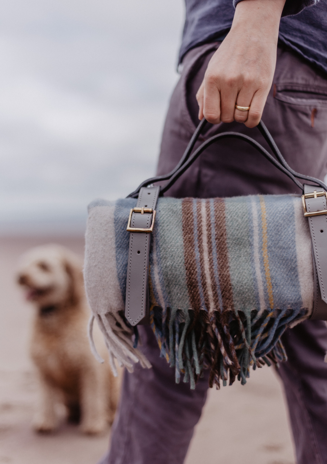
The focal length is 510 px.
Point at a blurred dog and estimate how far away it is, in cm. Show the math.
Position in the image: (66, 343)
Edge pixels: (43, 246), (86, 432)
Apparent size = √((86 − 43)² + (432 − 246)²) = 191 px
Actual size ≈ 51.5 cm
Distance from the camera = focal length × actual size ÷ apparent size = 510 × 51.5 ÷ 191 = 137.5 cm
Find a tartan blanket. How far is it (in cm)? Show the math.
Position in the image: (205, 282)
Edge pixels: (86, 288), (312, 276)
Apparent size = √((312 − 86)² + (288 − 276)²) = 226 px
Actual size ≈ 29.2 cm
Distance from the camera = focal length × actual size ÷ apparent size = 510 × 29.2 ÷ 226 = 65.9 cm
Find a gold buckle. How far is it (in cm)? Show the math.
Position in the image: (142, 212)
Edge pixels: (127, 231), (152, 209)
Apparent size = √((152 − 127)² + (231 − 209)²) = 33 px
Actual size ≈ 4.4 cm
Distance from the camera = focal length × actual size ÷ apparent size = 510 × 4.4 ÷ 33 = 68.0 cm
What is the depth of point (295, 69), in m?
0.696
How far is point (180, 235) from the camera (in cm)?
66.6
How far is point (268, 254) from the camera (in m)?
0.648
